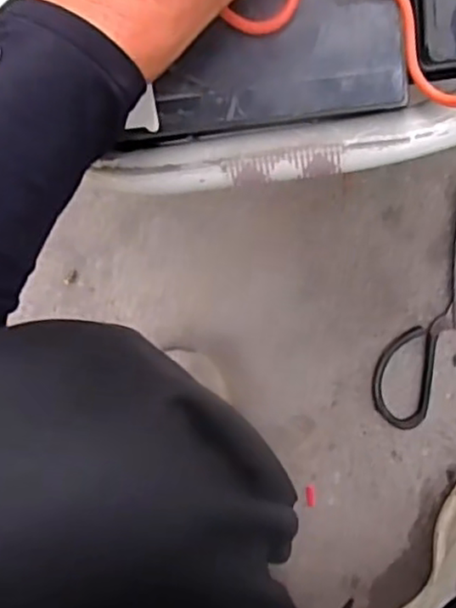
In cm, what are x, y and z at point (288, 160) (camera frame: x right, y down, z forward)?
(3.4, -7.9, 36.5)

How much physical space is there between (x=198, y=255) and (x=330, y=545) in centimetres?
31.0

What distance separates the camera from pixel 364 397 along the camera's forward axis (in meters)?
0.608

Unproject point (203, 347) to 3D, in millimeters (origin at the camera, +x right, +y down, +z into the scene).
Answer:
(-22, 43, 625)

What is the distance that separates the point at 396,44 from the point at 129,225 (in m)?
0.355

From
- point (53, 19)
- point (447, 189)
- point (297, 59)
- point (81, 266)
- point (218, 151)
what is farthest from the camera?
point (81, 266)

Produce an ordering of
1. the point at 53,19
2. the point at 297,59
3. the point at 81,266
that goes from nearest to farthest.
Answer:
the point at 53,19, the point at 297,59, the point at 81,266

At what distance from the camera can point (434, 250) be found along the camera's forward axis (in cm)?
58.8

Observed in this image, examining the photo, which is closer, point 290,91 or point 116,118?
point 116,118

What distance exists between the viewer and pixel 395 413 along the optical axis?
1.979 feet

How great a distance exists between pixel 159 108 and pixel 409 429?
15.69 inches

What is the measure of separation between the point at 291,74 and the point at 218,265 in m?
0.299

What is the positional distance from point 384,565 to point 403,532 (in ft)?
0.126

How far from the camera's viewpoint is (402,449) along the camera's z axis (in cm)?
60.4

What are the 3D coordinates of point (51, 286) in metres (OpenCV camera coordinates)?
(-0.166, -0.015, 0.643)

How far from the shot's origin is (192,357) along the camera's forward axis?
59.8 centimetres

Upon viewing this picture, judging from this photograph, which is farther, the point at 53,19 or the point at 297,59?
the point at 297,59

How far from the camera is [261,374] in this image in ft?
2.018

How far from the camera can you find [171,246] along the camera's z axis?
2.035 feet

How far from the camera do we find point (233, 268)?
24.07 inches

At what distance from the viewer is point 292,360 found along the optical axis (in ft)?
2.010

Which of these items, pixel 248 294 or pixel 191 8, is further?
pixel 248 294

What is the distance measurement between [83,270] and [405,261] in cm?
30.3
